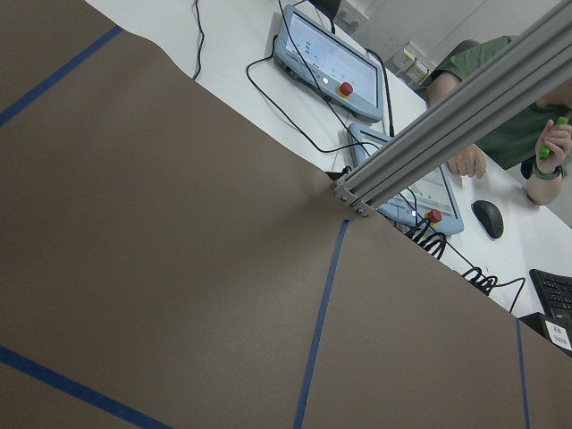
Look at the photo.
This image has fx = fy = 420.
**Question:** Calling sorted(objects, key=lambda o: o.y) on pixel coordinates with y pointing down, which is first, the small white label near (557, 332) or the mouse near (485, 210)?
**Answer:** The mouse

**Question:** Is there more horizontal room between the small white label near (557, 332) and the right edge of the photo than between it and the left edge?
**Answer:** No

